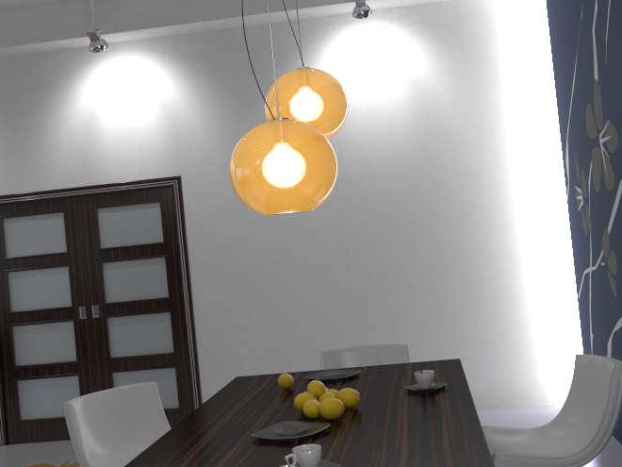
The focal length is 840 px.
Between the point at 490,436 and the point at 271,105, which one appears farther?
the point at 490,436

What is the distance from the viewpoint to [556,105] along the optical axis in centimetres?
640

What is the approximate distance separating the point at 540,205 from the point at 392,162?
1.19 metres

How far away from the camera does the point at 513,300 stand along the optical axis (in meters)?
6.45

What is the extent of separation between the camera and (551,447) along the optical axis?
354 centimetres

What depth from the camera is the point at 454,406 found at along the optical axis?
3.03m

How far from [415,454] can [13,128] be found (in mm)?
5526

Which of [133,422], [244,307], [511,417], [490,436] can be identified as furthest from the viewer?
[244,307]

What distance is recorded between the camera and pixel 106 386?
22.6 ft

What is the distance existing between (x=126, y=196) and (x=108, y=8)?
150 centimetres

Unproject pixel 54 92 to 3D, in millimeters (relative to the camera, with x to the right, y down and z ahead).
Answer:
(-2122, -1161, 6921)

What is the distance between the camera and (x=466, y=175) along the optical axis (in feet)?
21.3

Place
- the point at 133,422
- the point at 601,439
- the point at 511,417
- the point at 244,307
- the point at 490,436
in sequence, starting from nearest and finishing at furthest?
the point at 601,439
the point at 490,436
the point at 133,422
the point at 511,417
the point at 244,307

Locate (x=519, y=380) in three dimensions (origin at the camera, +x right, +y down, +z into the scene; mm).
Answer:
(1610, 1134, 6444)

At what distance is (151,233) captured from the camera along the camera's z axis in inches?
270

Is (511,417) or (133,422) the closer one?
(133,422)

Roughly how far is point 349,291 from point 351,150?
3.67ft

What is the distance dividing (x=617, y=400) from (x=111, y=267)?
15.1ft

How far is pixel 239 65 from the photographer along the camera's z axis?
672cm

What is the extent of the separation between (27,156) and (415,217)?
3.23 m

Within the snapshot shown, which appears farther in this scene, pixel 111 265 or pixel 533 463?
pixel 111 265

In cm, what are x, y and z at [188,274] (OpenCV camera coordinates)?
(-99, 33, 677)

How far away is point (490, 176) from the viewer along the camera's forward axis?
647 cm
